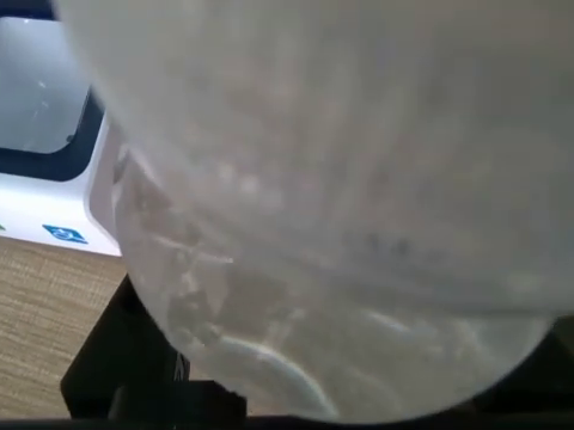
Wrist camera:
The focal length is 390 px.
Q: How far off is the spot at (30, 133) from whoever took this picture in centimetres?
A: approximately 16.6 cm
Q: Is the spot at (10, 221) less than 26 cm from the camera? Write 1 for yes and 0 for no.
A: 1
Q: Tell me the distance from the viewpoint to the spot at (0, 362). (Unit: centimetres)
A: approximately 17.8 cm
